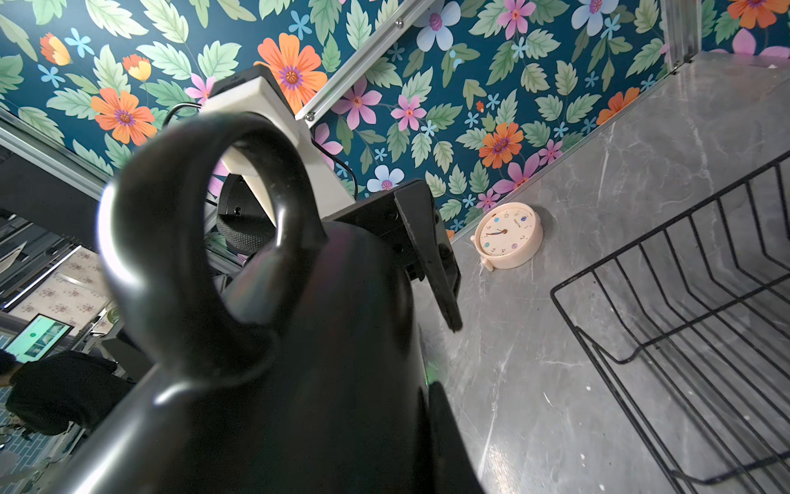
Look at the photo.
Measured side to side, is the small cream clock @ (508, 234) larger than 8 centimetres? yes
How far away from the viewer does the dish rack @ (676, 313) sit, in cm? 32.7 centimetres
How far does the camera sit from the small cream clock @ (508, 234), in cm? 52.8 centimetres
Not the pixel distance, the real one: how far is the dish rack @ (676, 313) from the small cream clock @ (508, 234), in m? 0.255 metres
